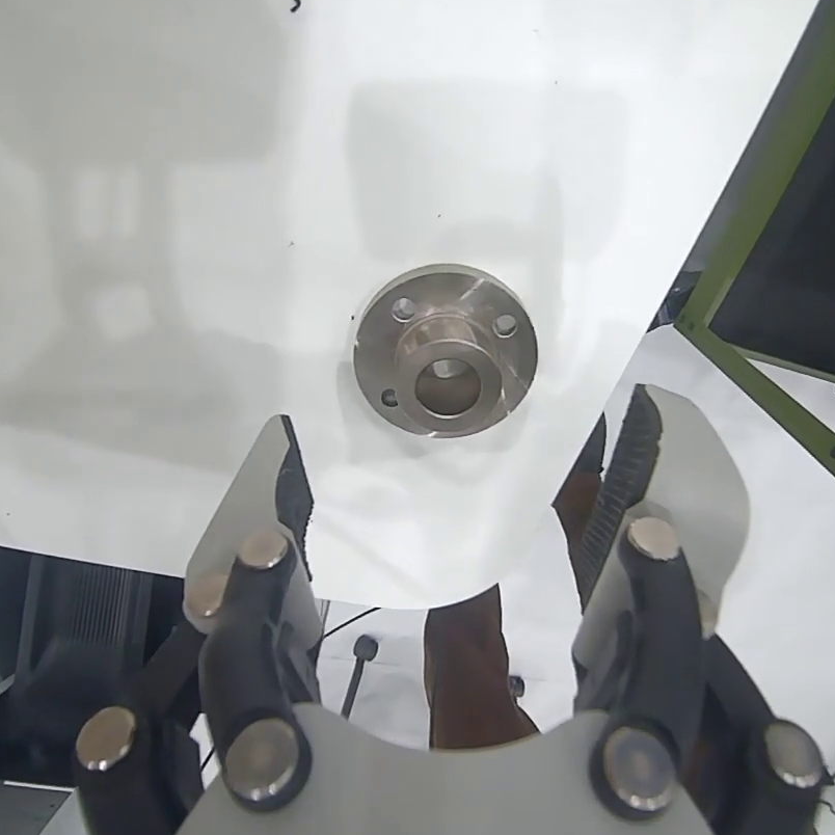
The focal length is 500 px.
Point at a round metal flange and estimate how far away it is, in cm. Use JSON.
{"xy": [446, 344], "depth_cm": 14.0}
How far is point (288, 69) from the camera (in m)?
0.115
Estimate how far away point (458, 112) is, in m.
0.122
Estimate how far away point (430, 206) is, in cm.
13.5
